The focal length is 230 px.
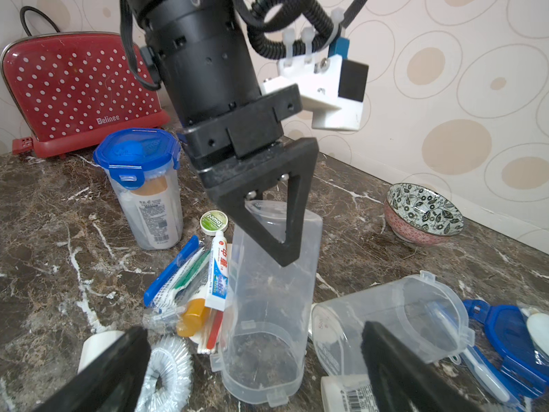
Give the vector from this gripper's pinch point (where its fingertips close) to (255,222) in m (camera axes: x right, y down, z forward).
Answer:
(-0.004, -0.041, 0.038)

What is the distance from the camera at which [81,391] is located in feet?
0.19

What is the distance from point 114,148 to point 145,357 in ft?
0.76

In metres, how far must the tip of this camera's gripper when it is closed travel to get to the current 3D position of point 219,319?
0.17

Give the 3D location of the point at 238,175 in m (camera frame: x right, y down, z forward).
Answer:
(-0.019, -0.014, 0.115)

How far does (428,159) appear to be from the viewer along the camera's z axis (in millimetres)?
521

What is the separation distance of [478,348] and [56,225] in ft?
1.99

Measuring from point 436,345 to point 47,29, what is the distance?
0.85 meters

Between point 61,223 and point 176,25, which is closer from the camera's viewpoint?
point 176,25

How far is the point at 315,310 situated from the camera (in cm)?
27.5

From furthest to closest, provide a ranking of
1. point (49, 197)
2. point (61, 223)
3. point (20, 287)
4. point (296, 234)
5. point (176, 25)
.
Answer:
point (49, 197) → point (61, 223) → point (20, 287) → point (296, 234) → point (176, 25)

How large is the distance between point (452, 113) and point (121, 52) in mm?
664

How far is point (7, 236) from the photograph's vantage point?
305 millimetres

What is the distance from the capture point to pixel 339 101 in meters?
0.17

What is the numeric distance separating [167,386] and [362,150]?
1.863 ft

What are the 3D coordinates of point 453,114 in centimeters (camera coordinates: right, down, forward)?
(33.7, -16.2, 46.6)

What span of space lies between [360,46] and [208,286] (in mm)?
529

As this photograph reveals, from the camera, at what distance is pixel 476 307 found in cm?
33.7

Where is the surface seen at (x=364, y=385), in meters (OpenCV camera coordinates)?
(0.085, 0.160, 0.229)

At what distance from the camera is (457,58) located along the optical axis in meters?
0.43

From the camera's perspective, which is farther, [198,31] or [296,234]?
[296,234]

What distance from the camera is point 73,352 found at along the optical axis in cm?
22.7

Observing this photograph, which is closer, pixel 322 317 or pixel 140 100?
pixel 322 317

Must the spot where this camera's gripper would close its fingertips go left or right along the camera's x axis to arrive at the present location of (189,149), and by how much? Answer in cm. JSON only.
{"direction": "left", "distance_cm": 3.5}

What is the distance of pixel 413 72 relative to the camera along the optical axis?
18.53 inches

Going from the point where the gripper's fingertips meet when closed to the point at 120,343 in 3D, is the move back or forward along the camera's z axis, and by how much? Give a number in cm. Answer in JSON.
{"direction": "back", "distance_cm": 2.0}

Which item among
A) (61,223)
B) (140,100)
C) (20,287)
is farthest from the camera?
(140,100)
